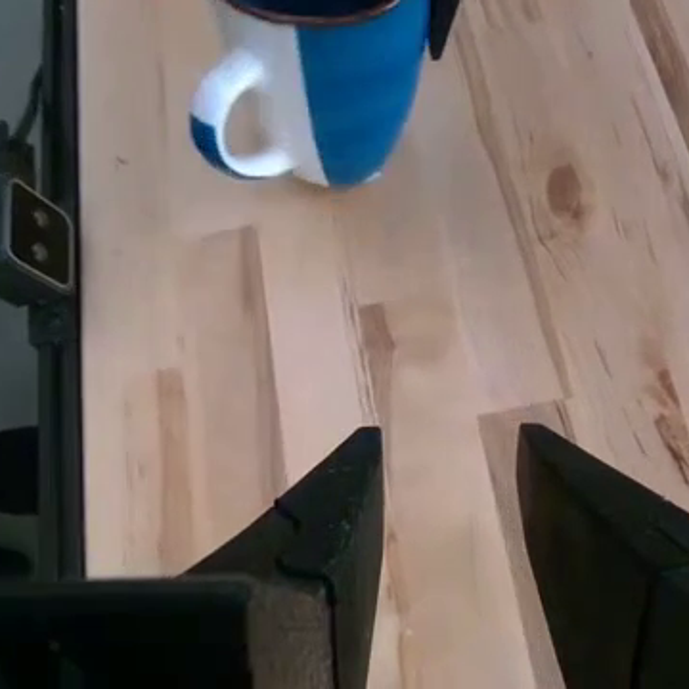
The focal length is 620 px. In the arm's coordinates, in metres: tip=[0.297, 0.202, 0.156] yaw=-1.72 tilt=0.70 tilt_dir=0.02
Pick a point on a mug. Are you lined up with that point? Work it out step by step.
Mug: pixel (326, 87)
Where the gripper would land if lowered straight down: (476, 516)
Error right in the picture ~ -0.050 m
Error up in the picture ~ 0.154 m
Picture right, in the arm's axes = (cos(yaw), sin(yaw)) = (cos(-1.72), sin(-1.72)) = (-0.149, -0.989)
Picture up, in the arm's axes = (-sin(yaw), cos(yaw)) = (0.989, -0.149)
Move = error right * picture right + error up * picture up = -0.050 * (-0.149, -0.989) + 0.154 * (0.989, -0.149) = (0.160, 0.027) m
New position = tip + move = (0.297, 0.202) + (0.160, 0.027) = (0.457, 0.229) m
Length of the move = sqrt(0.160**2 + 0.027**2) = 0.162 m
Lined up (within 0.02 m)? 0.162 >= 0.02, so no
